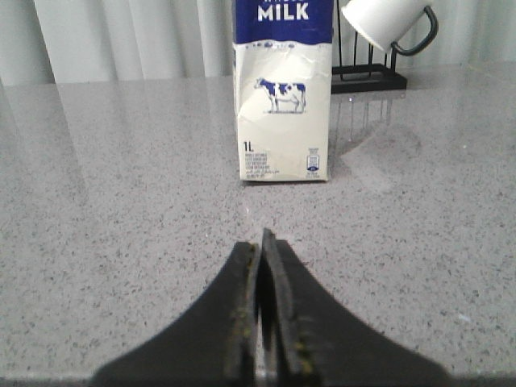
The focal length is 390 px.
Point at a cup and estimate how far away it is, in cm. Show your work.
Position in the image: (382, 20)
Opposite edges: (354, 27), (438, 27)
Size in pixels = 438 - 354 = 84 px
Actual size ~ 10.6 cm
Depth = focal length * actual size / size in pixels = 390 * 10.6 / 84 = 49.2 cm
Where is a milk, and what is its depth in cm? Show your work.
Position in the image: (282, 42)
Opposite edges: (234, 90), (330, 90)
Size in pixels = 330 - 234 = 96 px
Actual size ~ 7.2 cm
Depth = focal length * actual size / size in pixels = 390 * 7.2 / 96 = 29.2 cm
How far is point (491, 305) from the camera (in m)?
0.201
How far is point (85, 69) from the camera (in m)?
0.749
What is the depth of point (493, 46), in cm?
72.4
